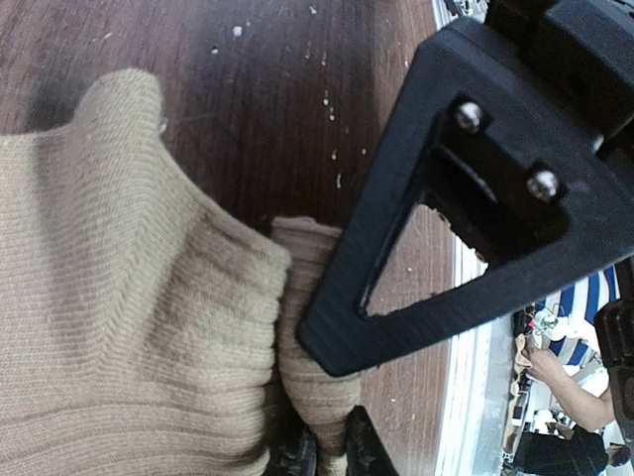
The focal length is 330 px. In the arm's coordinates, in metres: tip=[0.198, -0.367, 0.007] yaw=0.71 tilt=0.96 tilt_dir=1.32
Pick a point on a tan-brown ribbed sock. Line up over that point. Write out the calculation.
Tan-brown ribbed sock: pixel (324, 399)
Spot straight below the gripper: (314, 415)
Gap right in the picture ≈ -0.012 m, ignoring height (the point only appears right of the landing spot because of the viewpoint)
Gap up in the picture ≈ 0.013 m
Picture right, in the arm's axes = (cos(yaw), sin(yaw)) = (cos(0.71), sin(0.71)) = (0.758, 0.652)
Picture up, in the arm's axes = (-sin(yaw), cos(yaw)) = (-0.652, 0.758)
Move = gap right · picture right + gap up · picture up = -0.012 · (0.758, 0.652) + 0.013 · (-0.652, 0.758) = (-0.018, 0.002) m
New position = tip + move = (0.198, -0.367) + (-0.018, 0.002) = (0.180, -0.365) m
Length of the move = √((-0.018)² + 0.002²) = 0.018 m
Lined up before moving (within 0.02 m)? 0.018 < 0.02, so yes
